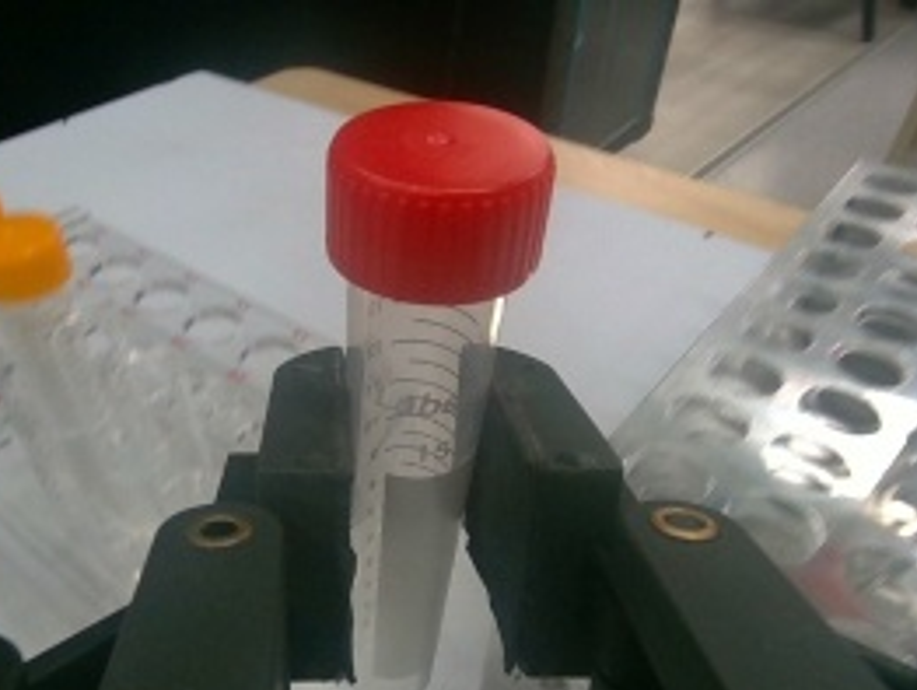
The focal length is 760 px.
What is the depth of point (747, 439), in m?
0.179
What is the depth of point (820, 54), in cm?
270.9
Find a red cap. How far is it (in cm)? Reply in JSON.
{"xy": [439, 166], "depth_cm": 6.3}
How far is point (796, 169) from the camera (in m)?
2.015
